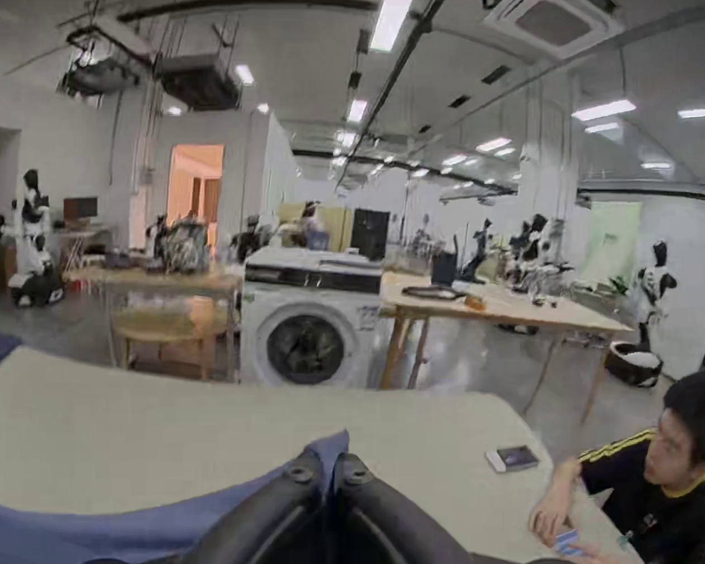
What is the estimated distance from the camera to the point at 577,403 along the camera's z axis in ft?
6.942

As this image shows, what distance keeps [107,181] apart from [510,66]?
8.832 metres

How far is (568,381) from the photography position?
8.333 ft

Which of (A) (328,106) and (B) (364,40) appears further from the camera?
(A) (328,106)

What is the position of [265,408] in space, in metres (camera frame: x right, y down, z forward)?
(-0.224, 0.326, 0.760)

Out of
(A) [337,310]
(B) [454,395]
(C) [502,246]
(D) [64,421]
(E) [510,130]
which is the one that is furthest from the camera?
(E) [510,130]

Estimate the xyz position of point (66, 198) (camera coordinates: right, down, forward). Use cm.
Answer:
(-445.4, -149.6, 356.7)

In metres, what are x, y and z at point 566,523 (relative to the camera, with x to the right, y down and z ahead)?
(0.455, 0.467, 0.422)

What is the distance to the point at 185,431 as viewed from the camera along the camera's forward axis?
0.604 metres

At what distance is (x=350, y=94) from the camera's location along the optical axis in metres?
8.045

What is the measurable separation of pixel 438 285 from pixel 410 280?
179 millimetres

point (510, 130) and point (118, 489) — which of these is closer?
point (118, 489)

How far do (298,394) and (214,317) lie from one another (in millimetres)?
1110

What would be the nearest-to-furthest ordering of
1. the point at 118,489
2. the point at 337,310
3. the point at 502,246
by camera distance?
the point at 118,489
the point at 337,310
the point at 502,246

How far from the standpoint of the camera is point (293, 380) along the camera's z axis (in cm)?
140.8

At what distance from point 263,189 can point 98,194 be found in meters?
3.297

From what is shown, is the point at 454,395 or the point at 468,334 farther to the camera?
the point at 468,334

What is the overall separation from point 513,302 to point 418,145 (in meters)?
7.915

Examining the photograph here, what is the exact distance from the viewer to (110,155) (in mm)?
4564

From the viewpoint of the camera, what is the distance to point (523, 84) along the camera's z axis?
4.858 metres

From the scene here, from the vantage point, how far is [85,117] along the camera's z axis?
3868mm

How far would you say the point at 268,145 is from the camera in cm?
598.5

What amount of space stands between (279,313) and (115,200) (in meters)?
5.582
